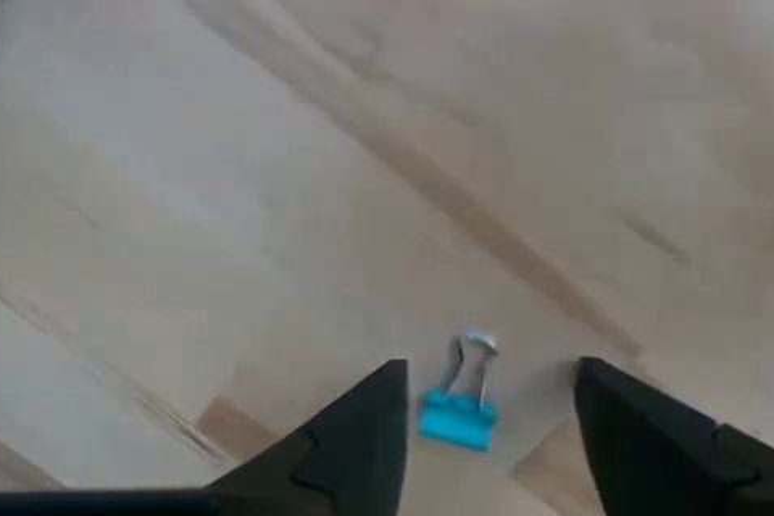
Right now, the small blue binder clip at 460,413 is 1.4 cm from the gripper tips.
